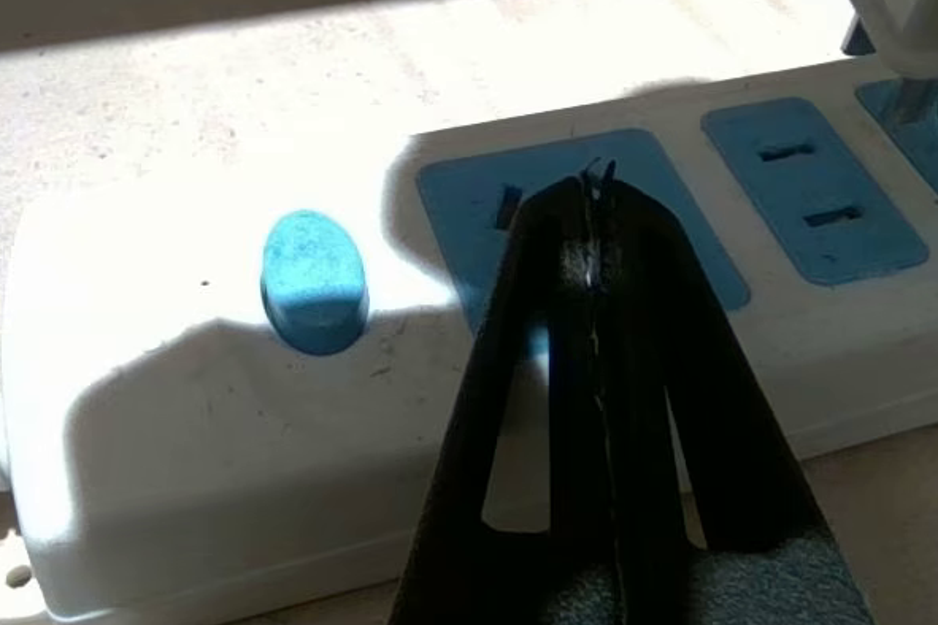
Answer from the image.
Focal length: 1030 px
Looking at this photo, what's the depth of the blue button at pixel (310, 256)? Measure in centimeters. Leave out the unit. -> 11.2
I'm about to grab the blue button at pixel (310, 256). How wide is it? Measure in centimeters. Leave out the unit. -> 1.1
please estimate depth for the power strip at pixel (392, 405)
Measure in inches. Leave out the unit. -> 4.2
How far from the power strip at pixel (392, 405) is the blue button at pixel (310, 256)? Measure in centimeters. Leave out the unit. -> 1.9
